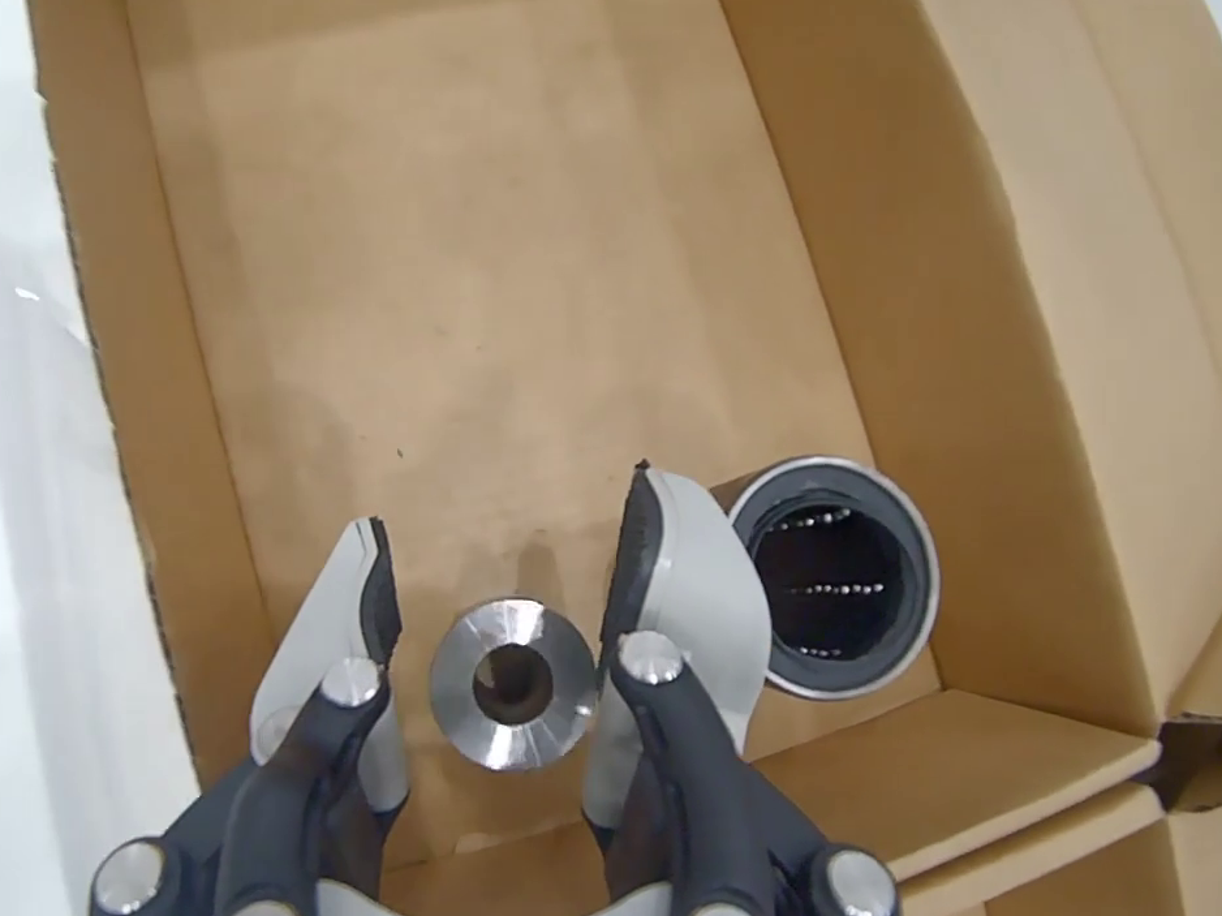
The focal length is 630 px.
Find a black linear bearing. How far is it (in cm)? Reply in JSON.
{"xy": [838, 588], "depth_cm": 14.6}
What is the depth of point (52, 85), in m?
0.128
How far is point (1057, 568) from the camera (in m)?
0.157
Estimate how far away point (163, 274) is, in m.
0.170
